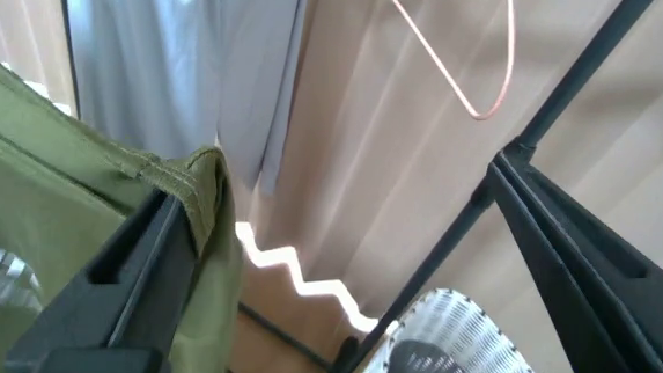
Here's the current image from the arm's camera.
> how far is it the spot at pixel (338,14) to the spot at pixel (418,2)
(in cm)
My estimate is 13 cm.
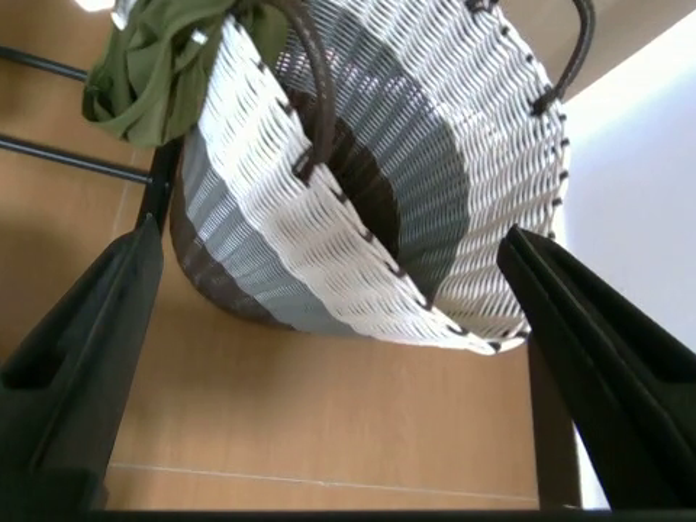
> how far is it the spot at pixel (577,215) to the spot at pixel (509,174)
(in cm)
My estimate is 45 cm.
